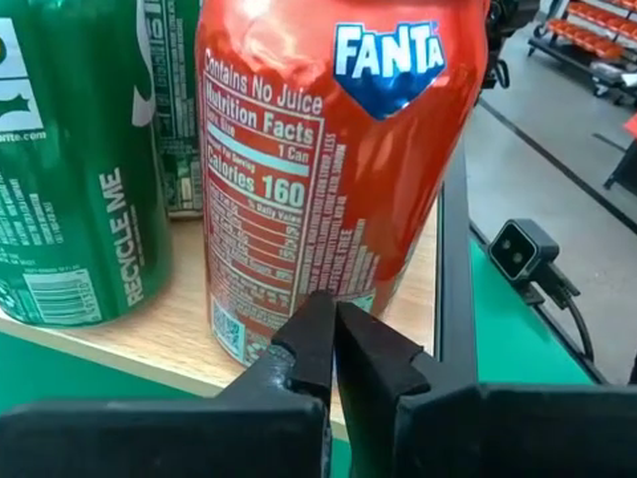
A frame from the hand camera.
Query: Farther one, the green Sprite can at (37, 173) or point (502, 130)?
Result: point (502, 130)
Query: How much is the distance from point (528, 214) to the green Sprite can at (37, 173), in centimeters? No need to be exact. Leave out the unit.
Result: 226
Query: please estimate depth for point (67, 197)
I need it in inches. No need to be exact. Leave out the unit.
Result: 4
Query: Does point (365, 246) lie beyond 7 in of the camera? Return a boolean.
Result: False
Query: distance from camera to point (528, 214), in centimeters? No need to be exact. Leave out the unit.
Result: 210
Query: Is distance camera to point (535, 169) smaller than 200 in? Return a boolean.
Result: True
